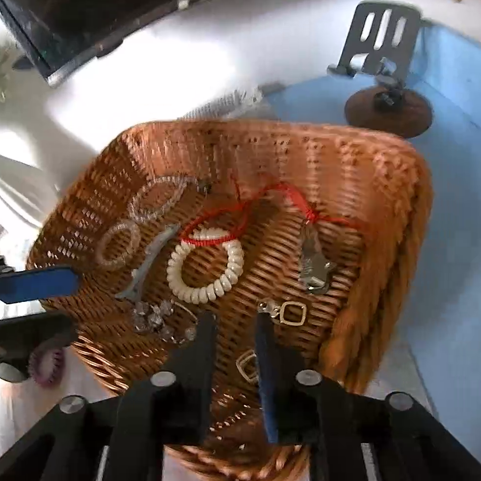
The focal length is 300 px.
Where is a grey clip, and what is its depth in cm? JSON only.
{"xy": [132, 292], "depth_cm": 21.5}
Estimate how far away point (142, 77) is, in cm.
31.3
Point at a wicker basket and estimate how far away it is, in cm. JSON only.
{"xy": [372, 179], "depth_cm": 16.2}
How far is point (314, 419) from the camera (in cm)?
6.6
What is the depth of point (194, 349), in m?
0.095
